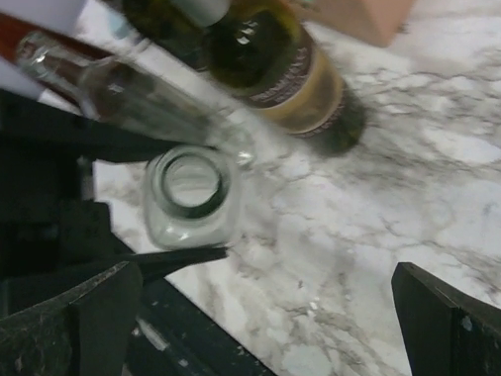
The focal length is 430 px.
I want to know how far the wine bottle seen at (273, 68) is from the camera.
29.2cm
